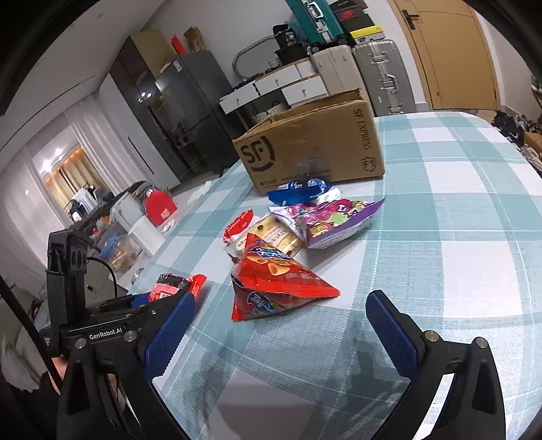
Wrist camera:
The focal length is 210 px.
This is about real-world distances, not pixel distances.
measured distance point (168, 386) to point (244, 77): 259.6 cm
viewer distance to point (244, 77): 184.4 cm
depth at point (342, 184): 28.8 cm
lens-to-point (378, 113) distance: 135.6 cm
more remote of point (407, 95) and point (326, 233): point (407, 95)
